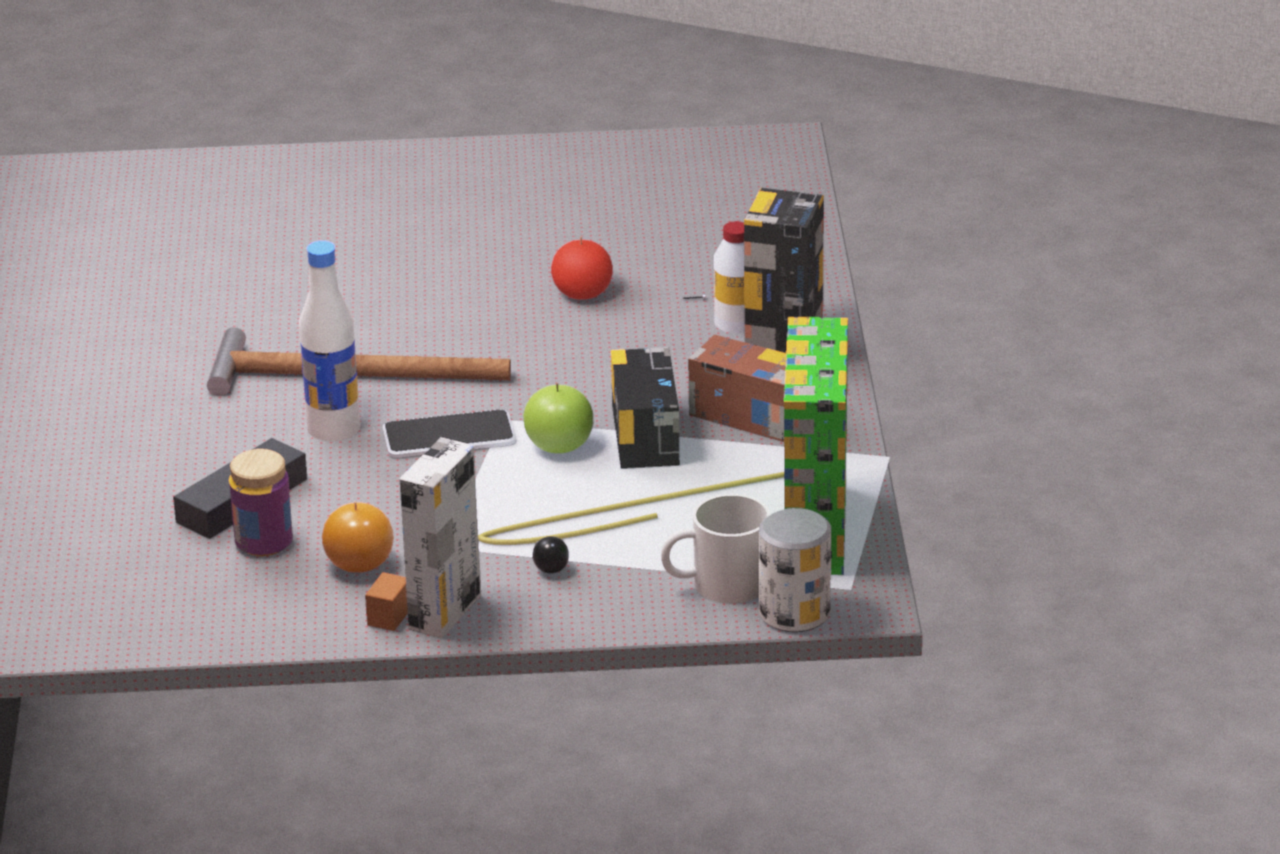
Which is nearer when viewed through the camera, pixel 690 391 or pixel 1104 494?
pixel 690 391

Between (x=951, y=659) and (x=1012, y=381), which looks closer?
(x=951, y=659)

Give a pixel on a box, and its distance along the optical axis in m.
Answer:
(645, 408), 4.249 m

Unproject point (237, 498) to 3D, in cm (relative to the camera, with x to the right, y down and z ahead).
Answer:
(-42.6, 7.6, 412.0)

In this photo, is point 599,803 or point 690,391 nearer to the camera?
point 690,391

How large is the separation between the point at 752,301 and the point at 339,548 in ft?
2.02

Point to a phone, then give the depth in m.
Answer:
[449,427], 4.353 m

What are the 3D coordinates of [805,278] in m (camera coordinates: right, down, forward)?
(0.186, -0.167, 4.382)

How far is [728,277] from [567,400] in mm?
316

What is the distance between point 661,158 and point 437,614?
42.07 inches

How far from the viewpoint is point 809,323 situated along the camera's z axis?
4125 millimetres

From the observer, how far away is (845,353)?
4.07 meters

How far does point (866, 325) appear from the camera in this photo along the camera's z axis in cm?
577.3

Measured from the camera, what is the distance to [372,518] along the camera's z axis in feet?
13.44

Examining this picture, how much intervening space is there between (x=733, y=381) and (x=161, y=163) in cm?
96.6

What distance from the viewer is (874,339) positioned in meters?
5.74

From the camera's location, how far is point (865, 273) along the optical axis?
5.91 m

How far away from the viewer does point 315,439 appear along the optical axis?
435.4 cm

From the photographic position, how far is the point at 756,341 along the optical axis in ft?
14.58
